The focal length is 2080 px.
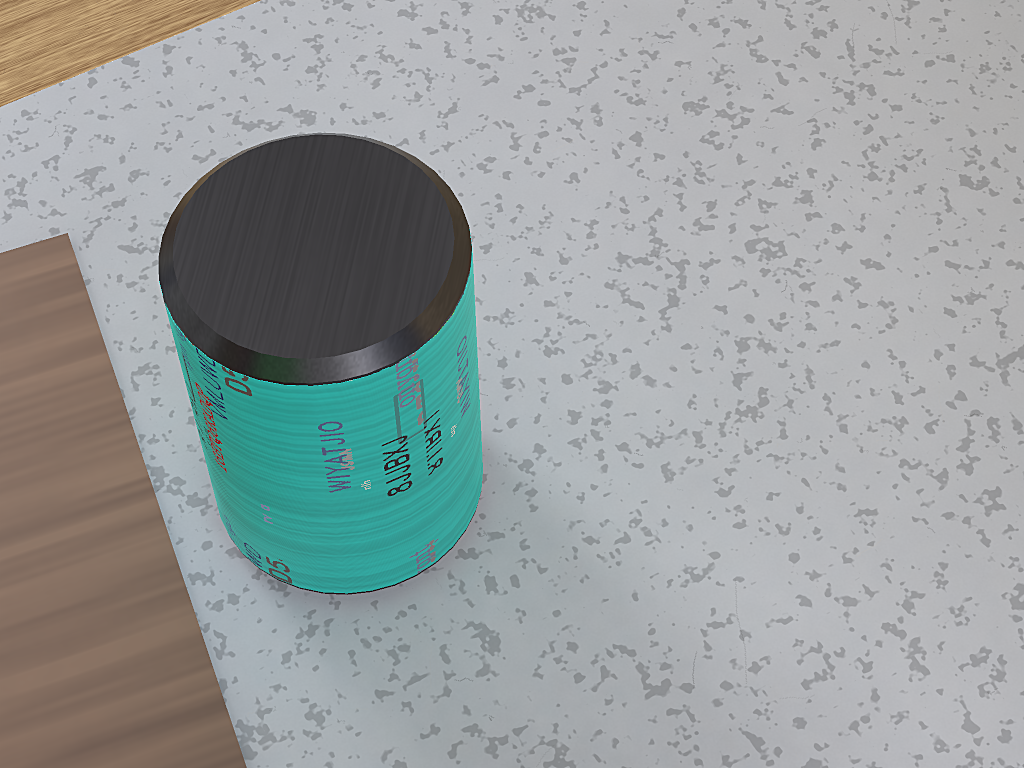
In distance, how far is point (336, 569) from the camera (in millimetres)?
542

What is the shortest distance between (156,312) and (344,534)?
0.394ft

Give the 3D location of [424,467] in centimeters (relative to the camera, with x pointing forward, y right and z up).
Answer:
(51.7, -2.2, -2.1)

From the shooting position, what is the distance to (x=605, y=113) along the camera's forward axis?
0.652 meters

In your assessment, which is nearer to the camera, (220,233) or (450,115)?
(220,233)

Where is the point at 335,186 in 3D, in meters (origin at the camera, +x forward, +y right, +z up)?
(0.496, -0.042, 0.047)

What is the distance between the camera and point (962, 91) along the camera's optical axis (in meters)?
0.655

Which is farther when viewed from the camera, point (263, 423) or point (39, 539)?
point (39, 539)

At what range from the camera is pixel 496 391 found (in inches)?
23.40

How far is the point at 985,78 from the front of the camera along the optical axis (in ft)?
2.157

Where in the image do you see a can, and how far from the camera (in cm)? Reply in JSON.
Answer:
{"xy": [330, 357], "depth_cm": 46.8}

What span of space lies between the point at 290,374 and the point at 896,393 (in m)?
0.202

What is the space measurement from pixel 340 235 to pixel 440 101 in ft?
0.581

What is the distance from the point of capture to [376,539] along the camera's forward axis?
532mm

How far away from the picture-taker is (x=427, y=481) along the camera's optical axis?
52.3cm

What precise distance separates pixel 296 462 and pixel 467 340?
1.99 inches

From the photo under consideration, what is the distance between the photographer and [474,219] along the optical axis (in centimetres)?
62.9

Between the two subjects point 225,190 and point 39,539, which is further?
point 39,539
